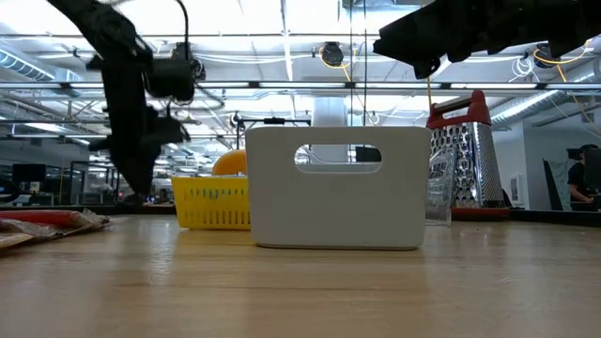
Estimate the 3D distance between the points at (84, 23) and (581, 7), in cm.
61.2
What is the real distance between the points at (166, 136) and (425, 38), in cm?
36.1
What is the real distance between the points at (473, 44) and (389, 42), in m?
0.085
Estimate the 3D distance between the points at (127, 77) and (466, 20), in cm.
45.4
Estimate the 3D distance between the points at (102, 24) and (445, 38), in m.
0.465
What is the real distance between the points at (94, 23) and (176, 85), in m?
0.135
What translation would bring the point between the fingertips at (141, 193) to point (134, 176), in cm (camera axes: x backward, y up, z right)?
3.0, 3.1, 0.5
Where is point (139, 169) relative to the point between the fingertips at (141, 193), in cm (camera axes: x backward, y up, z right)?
2.4, 4.1, 0.9
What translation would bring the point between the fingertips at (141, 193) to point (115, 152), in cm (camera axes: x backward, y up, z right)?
1.8, 6.8, -3.2
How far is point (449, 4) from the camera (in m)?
0.296
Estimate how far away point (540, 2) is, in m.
0.306
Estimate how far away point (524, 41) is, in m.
0.333
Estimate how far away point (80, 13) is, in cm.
44.4
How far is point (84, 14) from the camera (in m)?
0.444
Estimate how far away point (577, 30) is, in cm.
31.6
